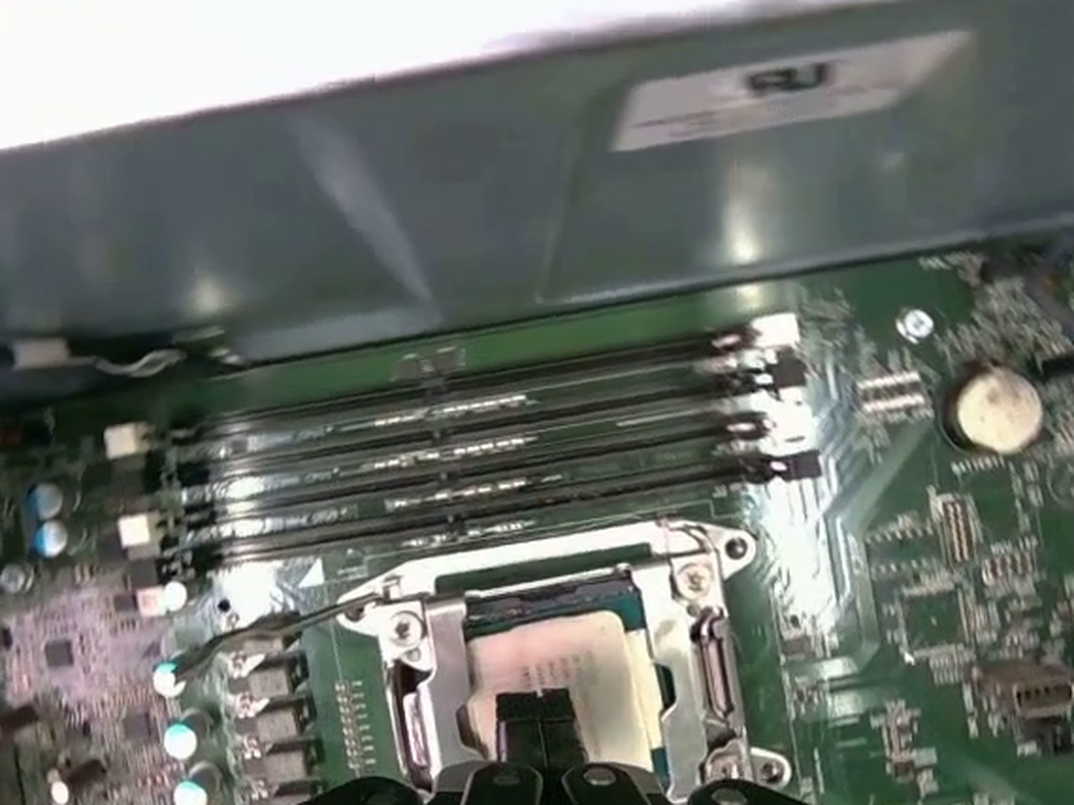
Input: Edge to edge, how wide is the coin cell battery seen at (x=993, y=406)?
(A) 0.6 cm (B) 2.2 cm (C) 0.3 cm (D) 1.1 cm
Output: B
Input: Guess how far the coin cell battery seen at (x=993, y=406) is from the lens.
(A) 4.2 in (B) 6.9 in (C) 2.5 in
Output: B
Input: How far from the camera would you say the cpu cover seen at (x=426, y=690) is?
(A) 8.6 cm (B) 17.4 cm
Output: B
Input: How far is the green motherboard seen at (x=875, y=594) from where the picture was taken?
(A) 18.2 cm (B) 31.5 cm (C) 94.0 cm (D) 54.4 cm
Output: A
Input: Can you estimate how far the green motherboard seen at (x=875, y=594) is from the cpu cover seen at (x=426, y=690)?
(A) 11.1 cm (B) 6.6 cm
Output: A
